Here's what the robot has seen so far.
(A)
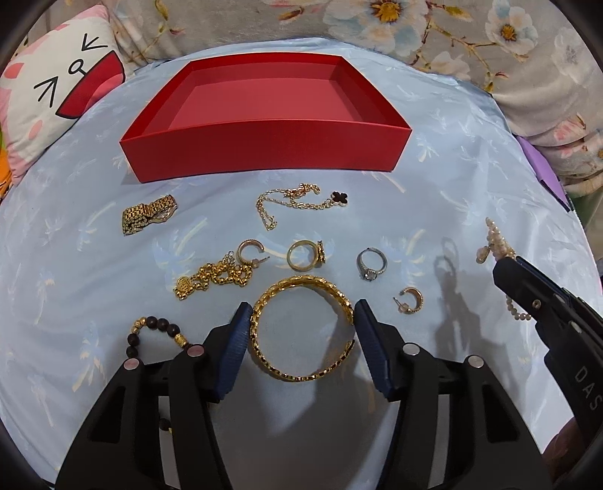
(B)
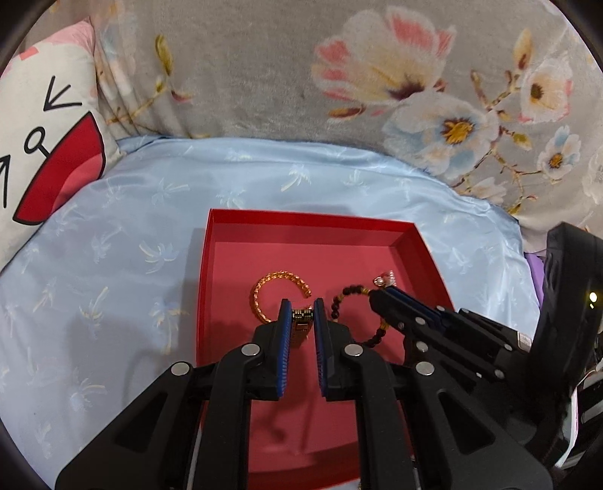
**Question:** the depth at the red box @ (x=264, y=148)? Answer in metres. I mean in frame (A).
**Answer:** 0.168 metres.

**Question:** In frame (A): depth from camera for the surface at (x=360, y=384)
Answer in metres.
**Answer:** 0.109 metres.

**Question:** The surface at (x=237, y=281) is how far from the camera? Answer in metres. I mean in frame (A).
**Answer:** 0.134 metres.

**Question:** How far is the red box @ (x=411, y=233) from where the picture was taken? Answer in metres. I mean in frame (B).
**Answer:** 0.274 metres.

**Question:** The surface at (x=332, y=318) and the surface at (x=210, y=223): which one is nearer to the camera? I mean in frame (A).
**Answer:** The surface at (x=332, y=318).

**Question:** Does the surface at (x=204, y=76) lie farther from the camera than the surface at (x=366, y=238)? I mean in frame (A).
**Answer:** Yes.

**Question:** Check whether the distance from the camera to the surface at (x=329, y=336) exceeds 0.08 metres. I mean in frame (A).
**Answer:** Yes.

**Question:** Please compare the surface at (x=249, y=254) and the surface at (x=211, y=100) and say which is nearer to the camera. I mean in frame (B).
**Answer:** The surface at (x=249, y=254).

